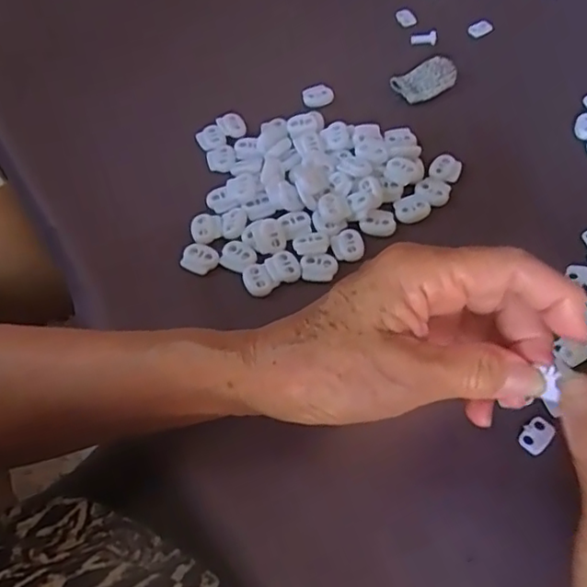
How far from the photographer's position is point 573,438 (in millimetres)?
214

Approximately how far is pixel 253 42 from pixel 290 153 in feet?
1.71

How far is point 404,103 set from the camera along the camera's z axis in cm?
44.2

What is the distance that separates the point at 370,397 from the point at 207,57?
77.6 cm

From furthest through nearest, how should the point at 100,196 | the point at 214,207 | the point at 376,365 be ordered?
the point at 100,196, the point at 214,207, the point at 376,365

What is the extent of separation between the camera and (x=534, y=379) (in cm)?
24.0

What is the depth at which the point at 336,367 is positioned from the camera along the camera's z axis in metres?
0.23

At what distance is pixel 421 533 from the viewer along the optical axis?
11.10 inches

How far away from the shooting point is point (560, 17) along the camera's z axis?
49.5 cm

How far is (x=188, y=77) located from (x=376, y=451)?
2.346ft

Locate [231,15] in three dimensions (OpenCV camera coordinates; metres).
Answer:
(-0.086, -0.387, 0.839)

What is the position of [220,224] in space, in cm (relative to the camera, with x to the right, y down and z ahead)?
(-4.7, -4.4, 38.5)

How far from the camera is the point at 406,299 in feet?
0.76

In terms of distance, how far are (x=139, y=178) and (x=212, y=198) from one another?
62.2 centimetres

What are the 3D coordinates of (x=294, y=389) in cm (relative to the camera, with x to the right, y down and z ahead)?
(0.1, 3.7, 23.4)

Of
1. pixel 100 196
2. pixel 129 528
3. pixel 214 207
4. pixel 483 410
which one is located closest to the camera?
pixel 483 410

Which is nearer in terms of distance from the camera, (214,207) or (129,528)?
(129,528)

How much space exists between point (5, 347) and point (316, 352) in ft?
0.50

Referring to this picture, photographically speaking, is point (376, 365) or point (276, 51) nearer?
point (376, 365)

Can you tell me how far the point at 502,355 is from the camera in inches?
9.41

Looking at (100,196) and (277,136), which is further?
(100,196)

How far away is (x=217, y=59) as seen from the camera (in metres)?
0.89

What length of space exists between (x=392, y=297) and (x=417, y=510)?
0.12 metres
